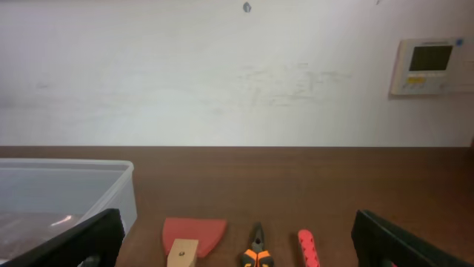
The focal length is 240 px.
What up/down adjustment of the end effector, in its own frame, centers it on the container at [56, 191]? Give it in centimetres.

Down by 17.7 cm.

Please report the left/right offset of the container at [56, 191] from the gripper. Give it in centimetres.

Left by 29.2 cm.

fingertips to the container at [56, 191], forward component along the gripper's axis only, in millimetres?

239 mm.

